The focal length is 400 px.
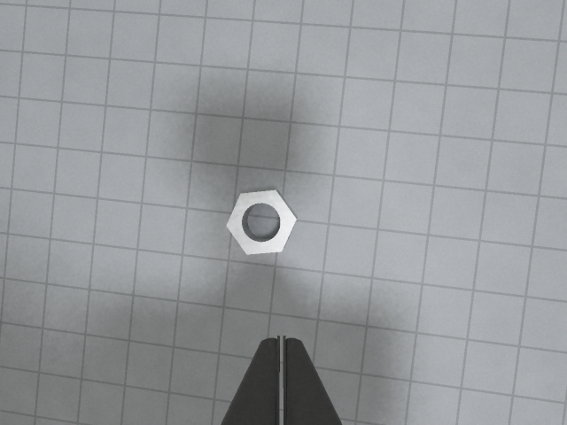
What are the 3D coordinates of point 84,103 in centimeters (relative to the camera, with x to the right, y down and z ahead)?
(-9.3, -5.1, 18.5)

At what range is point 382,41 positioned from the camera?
0.565 ft

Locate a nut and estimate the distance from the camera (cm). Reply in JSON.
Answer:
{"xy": [244, 231], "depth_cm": 16.8}

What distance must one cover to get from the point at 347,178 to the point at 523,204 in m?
0.07

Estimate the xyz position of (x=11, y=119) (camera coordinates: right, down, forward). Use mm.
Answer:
(-129, -44, 189)

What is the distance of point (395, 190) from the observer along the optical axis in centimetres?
17.3

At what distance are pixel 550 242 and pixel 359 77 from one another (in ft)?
0.35

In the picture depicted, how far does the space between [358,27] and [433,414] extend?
17.3cm

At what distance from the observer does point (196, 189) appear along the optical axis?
18.2 cm

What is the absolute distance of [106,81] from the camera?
184 mm

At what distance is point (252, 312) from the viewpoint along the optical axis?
181 mm

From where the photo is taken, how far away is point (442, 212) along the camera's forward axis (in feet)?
0.56

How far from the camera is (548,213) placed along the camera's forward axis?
168 mm

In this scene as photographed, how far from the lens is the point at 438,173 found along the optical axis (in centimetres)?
17.1

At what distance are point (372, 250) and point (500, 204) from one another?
0.188 ft
